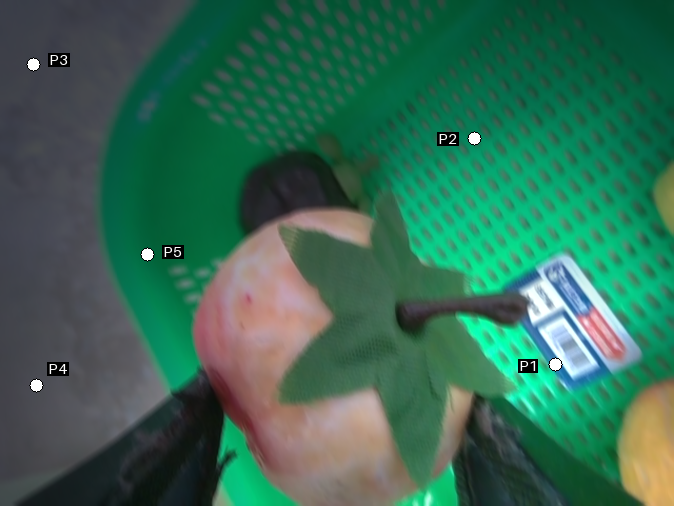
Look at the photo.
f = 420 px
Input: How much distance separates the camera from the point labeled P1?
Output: approx. 19.1 cm
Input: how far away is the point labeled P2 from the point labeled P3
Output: approx. 36.7 cm
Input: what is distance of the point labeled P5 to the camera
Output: approx. 17.6 cm
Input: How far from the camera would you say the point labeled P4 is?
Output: approx. 34.7 cm
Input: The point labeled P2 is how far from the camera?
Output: approx. 20.7 cm
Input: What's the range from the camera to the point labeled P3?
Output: approx. 34.6 cm
